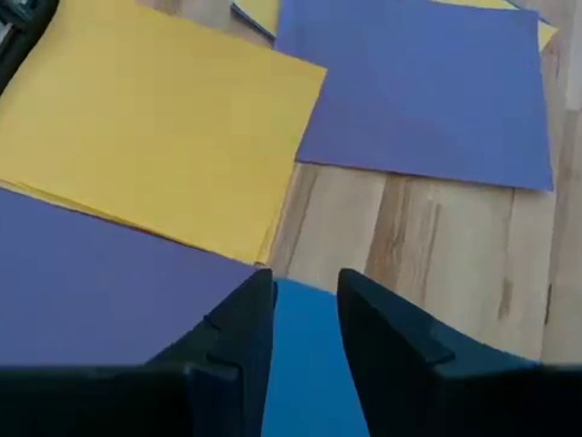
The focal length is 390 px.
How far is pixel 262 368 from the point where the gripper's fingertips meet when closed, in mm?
33

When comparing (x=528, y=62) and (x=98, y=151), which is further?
(x=528, y=62)

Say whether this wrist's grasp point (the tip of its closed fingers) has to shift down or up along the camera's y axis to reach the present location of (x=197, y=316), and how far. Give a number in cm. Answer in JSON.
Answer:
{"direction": "down", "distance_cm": 6.7}

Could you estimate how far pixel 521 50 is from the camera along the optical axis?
1.566ft

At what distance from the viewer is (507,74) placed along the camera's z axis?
46.4 cm

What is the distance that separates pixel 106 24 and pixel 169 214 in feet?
0.775

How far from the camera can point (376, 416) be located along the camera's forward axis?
3.14 inches

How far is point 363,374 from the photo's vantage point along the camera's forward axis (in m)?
0.086

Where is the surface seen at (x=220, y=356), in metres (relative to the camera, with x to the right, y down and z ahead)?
(-0.011, 0.021, 0.060)

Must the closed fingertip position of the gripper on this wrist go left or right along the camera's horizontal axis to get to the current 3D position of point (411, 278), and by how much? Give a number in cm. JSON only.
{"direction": "right", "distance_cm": 11.1}

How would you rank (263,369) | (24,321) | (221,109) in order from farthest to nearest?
(221,109) → (24,321) → (263,369)

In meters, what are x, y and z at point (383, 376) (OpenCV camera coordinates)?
(0.018, 0.030, 0.075)

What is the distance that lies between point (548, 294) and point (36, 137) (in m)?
0.530

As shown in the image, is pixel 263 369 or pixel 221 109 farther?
pixel 221 109

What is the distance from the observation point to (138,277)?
0.352m

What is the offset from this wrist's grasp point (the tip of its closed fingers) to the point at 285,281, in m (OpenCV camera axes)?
(-0.011, 0.039, 0.261)

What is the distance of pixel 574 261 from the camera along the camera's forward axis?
40.5cm

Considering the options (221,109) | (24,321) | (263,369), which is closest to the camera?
(263,369)

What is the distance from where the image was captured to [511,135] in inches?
17.32

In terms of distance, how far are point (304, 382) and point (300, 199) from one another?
172 millimetres

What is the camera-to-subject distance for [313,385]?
34.6 cm

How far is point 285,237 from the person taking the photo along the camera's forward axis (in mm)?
383

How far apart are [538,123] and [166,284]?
1.424 feet

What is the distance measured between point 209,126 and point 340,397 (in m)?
0.289

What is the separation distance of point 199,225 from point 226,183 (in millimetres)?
49

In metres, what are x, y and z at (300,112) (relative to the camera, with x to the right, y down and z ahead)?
(0.009, -0.113, 0.419)

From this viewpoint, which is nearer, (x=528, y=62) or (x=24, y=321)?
(x=24, y=321)
